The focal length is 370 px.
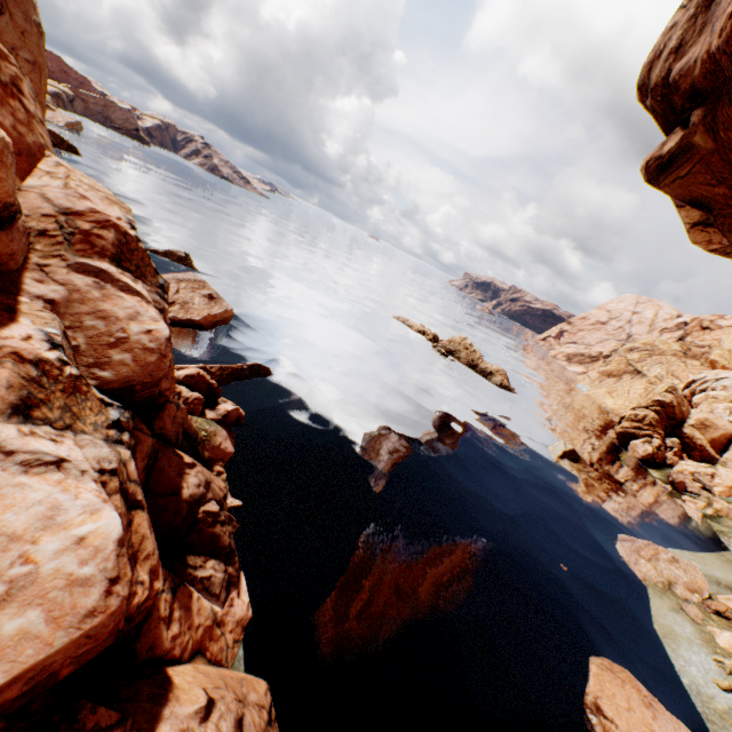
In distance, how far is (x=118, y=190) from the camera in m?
40.6

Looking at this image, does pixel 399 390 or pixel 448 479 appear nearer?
pixel 448 479

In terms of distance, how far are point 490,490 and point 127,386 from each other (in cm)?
1703

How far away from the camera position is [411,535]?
13008 mm

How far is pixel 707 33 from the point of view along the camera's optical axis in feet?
52.3

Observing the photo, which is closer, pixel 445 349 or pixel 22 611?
pixel 22 611

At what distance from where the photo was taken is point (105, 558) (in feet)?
12.3

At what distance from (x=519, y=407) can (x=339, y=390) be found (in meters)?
22.7

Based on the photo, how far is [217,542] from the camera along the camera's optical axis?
8547 mm

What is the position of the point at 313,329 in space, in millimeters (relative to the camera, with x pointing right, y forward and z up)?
(-4050, 28484, 2804)

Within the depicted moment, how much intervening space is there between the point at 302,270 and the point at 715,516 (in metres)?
49.0

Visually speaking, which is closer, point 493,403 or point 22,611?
point 22,611

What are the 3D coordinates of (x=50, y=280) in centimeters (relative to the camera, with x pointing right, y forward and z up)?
(-552, 641, 149)

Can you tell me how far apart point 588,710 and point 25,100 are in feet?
65.5

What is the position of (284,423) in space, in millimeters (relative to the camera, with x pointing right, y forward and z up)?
(-3462, 15492, -2445)

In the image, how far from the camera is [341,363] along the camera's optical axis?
2488 cm

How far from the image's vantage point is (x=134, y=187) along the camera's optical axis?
4675 centimetres

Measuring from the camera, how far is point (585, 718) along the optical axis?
9.79 metres

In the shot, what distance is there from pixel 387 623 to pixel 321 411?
9.79 m

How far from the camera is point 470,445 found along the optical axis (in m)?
22.4

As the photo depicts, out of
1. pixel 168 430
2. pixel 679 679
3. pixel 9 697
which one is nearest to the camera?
pixel 9 697

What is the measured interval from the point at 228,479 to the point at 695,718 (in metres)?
16.5

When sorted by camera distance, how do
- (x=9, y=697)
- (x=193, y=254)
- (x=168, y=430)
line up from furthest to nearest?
(x=193, y=254) → (x=168, y=430) → (x=9, y=697)
